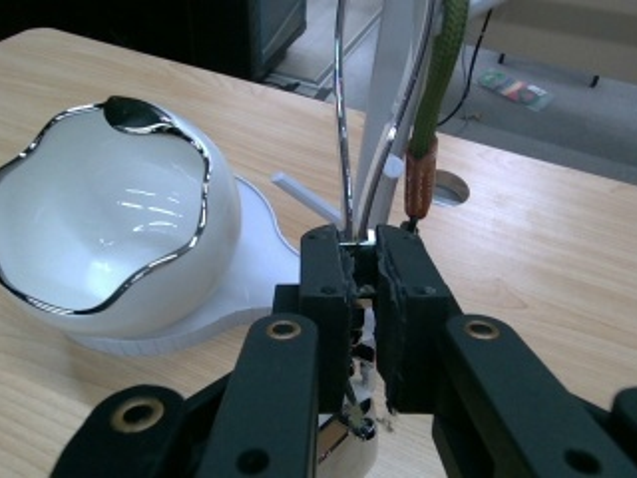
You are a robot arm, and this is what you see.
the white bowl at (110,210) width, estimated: 12 centimetres.
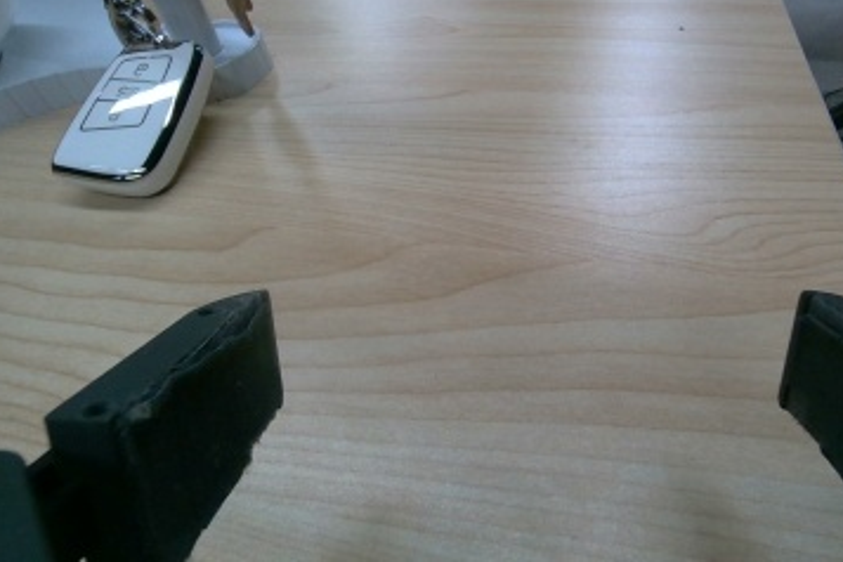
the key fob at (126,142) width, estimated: 4 centimetres.
